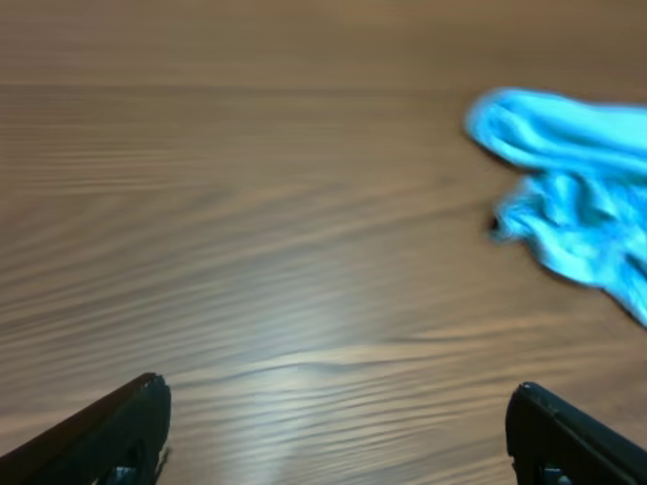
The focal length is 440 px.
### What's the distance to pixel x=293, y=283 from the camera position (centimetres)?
29 centimetres

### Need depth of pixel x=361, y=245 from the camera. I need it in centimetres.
31 centimetres

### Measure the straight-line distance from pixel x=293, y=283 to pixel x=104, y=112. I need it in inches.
7 inches

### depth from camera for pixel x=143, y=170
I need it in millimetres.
296 millimetres

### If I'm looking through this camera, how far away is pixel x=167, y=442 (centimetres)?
23 centimetres

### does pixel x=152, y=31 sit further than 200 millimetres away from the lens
yes

